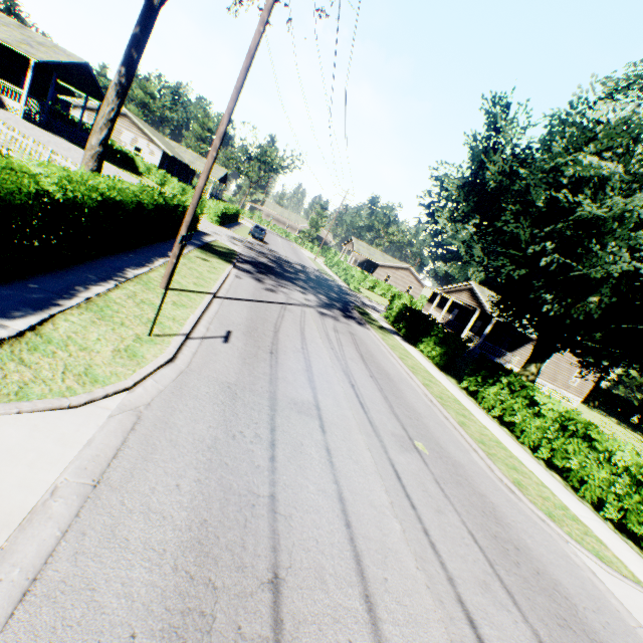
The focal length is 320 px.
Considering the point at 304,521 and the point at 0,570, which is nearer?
the point at 0,570

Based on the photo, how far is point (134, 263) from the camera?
10367mm

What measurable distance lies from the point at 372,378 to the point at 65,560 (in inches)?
372

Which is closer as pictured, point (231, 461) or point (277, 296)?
point (231, 461)

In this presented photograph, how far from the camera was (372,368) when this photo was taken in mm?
12477

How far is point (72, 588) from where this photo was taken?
263 cm

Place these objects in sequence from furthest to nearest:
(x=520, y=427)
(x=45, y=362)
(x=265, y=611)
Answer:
(x=520, y=427) → (x=45, y=362) → (x=265, y=611)

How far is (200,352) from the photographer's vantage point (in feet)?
24.1

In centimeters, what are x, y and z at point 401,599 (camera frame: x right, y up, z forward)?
(99, -343, 396)

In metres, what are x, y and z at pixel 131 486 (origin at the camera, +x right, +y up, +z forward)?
(-2.17, -1.88, 3.66)

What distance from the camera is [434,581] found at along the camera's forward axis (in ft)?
14.6

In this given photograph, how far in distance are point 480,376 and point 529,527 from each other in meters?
9.09

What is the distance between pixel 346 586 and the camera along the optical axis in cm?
378

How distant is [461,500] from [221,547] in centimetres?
526

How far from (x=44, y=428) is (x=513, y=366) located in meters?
35.8

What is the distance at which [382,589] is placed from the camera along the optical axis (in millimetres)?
3967

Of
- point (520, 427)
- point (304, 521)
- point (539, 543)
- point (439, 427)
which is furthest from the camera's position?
point (520, 427)

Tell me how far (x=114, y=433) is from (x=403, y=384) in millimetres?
10218

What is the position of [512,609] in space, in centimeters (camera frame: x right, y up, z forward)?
(276, -415, 464)

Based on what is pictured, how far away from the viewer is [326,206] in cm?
7306

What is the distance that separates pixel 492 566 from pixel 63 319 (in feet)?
27.9

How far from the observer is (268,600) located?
3252mm

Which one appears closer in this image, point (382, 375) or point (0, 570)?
point (0, 570)
